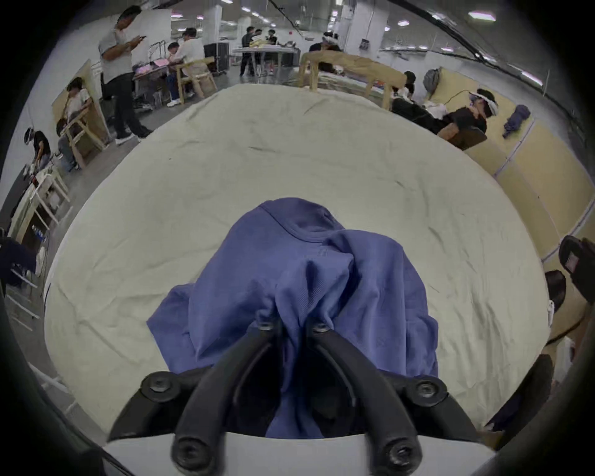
Question: The point at (441, 318) is further than the point at (257, 351) by how much? Roughly is fine.
Answer: 93 mm

Question: The point at (440, 172) is further than the point at (423, 244) by how much? Roughly is fine.
Answer: 158 mm

Question: The point at (148, 250) is further than the point at (189, 361) by how much? Roughly is fine.
Answer: 62 mm

Question: How far is the point at (245, 244) from me, looking through this camera? Roughly is fine.
Answer: 142 mm

